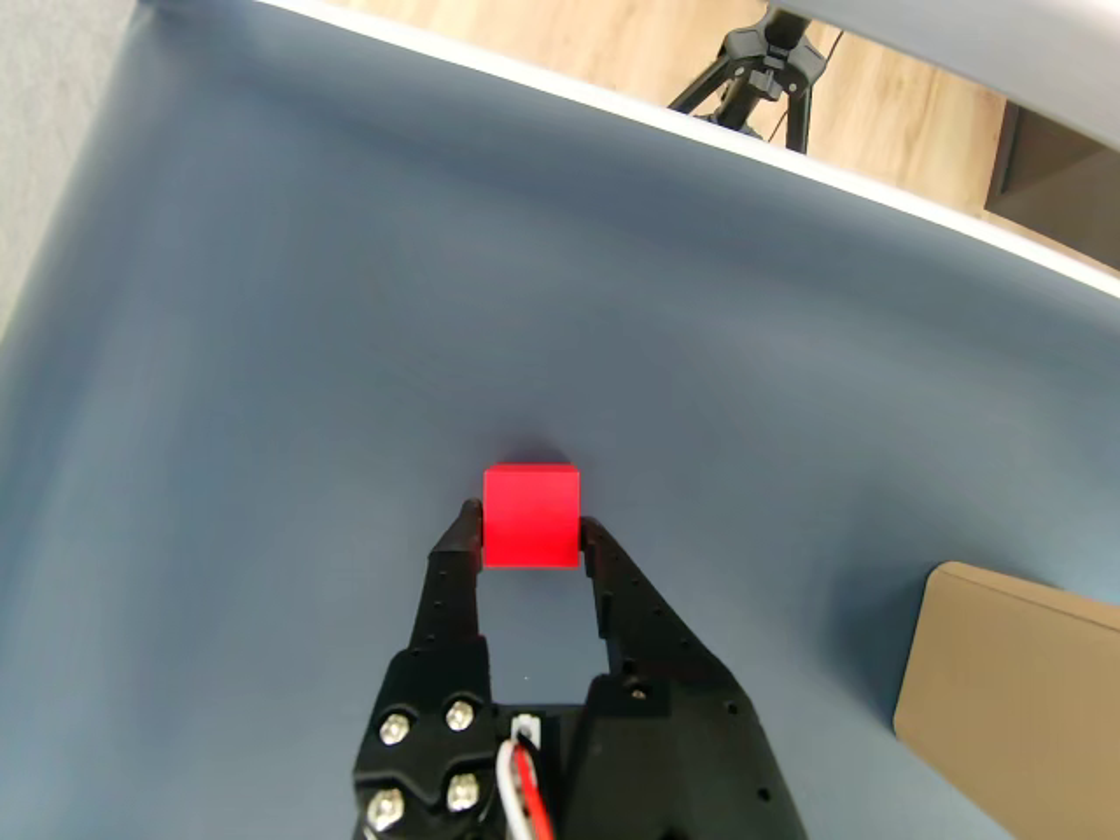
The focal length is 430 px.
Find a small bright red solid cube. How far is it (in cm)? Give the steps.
Pixel: (529, 511)
Opposite edges: (531, 462), (531, 567)
Apparent span = 567 − 462 = 105 px
Physical span ≈ 3.4 cm
Depth = focal length × physical span ÷ apparent span = 430 × 3.4 ÷ 105 = 13.9 cm
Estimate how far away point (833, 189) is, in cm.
16.4
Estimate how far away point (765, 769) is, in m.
0.066
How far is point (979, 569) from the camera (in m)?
0.148
